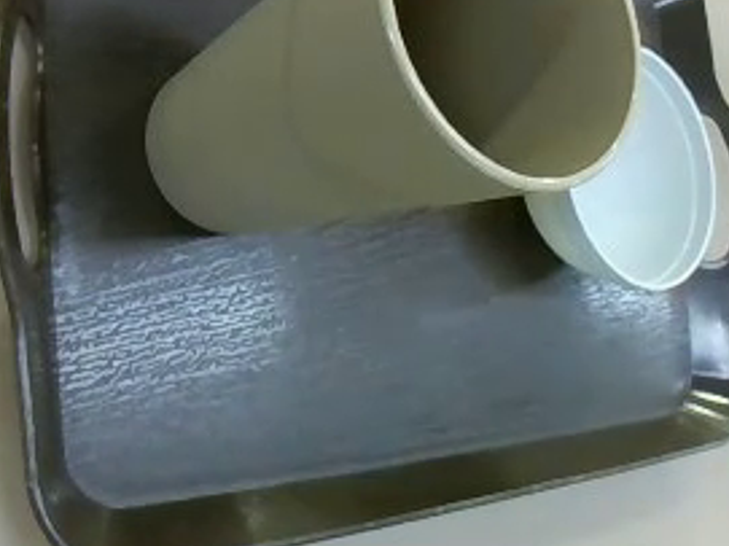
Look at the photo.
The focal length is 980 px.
Comparing pixel <571, 302> with pixel <488, 4>, the object at greater depth is pixel <571, 302>.
The distance from the camera to pixel <724, 351> is 519 mm.
The distance from the camera to pixel <490, 472> comes out to 409 mm.
Measured from the camera, pixel <359, 490> is 371 mm away.
Along the camera's viewing axis, pixel <273, 254> is 368 mm out.
The segment joining pixel <490, 472> and pixel <273, 254> has a length of 134 mm.
Seen from the camera, pixel <267, 342> lies at a depth of 364 mm.
The 3D distance between pixel <267, 342> and pixel <724, 351> comes to 284 mm.
